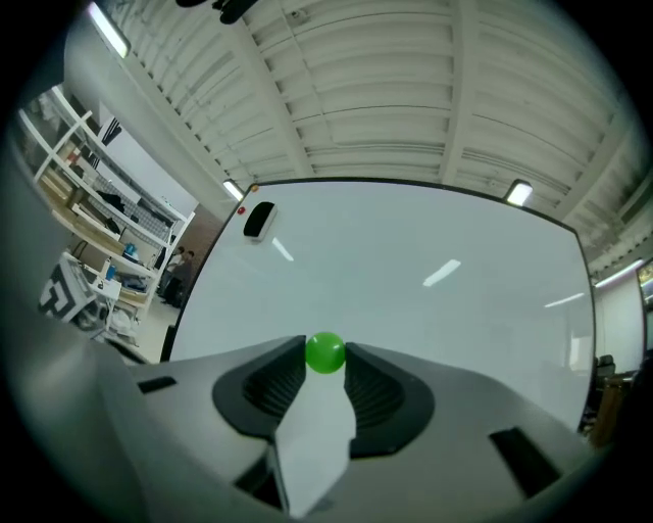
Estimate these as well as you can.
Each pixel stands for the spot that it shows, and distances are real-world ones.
| point 392,254 / point 273,287 distance | 246 mm |
| small green magnet pixel | 327,353 |
| point 320,231 distance to camera | 347 mm |
